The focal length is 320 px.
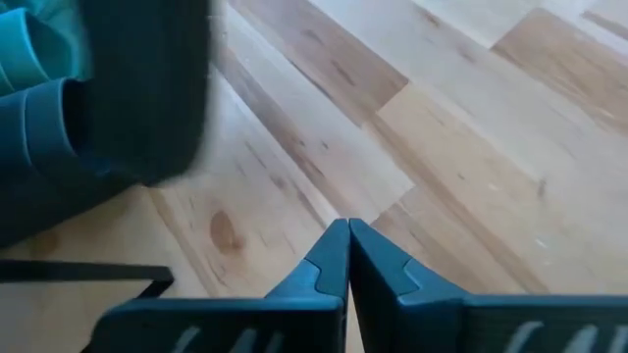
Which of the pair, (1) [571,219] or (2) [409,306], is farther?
(1) [571,219]

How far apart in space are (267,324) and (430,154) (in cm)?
16.6

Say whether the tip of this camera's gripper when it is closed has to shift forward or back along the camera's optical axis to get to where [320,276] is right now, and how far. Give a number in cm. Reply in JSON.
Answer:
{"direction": "back", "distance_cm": 4.4}

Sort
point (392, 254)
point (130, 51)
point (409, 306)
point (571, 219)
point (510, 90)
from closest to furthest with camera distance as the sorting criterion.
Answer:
point (409, 306)
point (392, 254)
point (130, 51)
point (571, 219)
point (510, 90)

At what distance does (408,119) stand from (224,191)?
130 mm

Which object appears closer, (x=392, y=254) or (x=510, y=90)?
(x=392, y=254)

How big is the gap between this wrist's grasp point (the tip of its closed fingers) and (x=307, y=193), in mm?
92

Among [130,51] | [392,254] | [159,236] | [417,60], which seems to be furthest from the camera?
[159,236]

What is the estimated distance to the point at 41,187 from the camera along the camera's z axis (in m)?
0.205

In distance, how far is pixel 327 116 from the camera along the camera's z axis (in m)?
0.211

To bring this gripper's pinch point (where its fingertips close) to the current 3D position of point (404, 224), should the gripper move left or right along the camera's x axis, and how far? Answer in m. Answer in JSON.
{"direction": "right", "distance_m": 0.037}

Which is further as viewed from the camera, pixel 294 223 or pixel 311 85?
pixel 311 85

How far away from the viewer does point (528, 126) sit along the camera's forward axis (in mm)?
171

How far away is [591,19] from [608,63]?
0.098ft

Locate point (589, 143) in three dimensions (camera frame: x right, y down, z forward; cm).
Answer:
(13.7, -1.7, 16.0)

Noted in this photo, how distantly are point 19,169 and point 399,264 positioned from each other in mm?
240

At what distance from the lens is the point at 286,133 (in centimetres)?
21.6

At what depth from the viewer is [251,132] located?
8.88 inches

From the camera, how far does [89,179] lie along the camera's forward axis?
0.714 feet

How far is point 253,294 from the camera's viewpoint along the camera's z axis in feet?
0.624

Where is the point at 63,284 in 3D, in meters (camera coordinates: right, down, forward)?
(-0.193, 0.081, 0.236)

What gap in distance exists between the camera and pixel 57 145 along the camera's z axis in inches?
7.68

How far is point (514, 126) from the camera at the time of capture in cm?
17.3

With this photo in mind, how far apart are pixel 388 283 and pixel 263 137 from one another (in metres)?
0.173

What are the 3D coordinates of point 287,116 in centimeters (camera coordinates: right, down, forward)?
(-2.2, -4.2, 22.0)

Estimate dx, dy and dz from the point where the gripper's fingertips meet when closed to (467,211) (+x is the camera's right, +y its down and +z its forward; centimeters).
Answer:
(6.8, 0.0, 5.9)

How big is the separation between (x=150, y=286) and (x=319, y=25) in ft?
0.710
